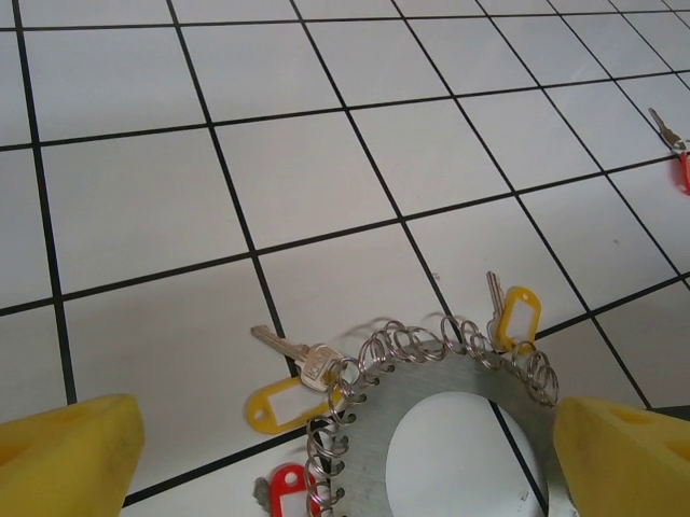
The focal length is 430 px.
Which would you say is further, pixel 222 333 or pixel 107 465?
pixel 222 333

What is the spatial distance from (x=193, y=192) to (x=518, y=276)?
214 mm

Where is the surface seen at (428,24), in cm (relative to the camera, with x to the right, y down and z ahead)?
(8.0, -22.0, 39.3)

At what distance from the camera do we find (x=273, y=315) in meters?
0.231

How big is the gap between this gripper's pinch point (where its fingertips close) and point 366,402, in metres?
0.134

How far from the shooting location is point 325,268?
0.825ft

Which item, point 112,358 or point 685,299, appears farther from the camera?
point 685,299

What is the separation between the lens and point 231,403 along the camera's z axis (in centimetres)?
20.6

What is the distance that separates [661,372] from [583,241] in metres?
0.099

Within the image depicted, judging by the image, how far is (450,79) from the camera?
363 millimetres

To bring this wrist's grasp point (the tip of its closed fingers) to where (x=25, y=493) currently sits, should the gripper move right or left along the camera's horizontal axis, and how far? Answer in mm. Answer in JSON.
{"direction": "left", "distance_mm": 49}

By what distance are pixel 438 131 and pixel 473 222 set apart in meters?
0.083

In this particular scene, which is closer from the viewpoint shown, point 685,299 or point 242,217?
point 242,217

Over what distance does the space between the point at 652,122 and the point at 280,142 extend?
14.35 inches

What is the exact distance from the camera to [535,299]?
0.276 metres

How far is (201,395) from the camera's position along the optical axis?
20.5cm

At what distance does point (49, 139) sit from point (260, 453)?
217 millimetres

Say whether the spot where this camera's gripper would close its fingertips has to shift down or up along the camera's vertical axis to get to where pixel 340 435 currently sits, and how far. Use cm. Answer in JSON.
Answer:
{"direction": "down", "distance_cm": 5.2}

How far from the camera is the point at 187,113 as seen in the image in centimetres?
28.1

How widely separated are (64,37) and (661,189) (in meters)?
0.477

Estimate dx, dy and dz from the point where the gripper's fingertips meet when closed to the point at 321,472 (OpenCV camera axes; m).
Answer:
(-0.011, 0.066, 0.108)

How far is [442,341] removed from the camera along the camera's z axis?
0.247 m

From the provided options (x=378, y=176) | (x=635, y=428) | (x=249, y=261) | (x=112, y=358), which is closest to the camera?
(x=635, y=428)

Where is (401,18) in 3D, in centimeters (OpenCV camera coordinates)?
(5.4, -22.2, 38.8)

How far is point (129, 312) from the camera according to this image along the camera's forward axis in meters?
0.215

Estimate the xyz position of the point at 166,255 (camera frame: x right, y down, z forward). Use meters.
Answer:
(-0.097, -0.003, 0.233)

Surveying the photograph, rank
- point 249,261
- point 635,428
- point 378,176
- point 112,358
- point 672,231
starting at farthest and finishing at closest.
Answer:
point 672,231 > point 378,176 > point 249,261 > point 112,358 > point 635,428
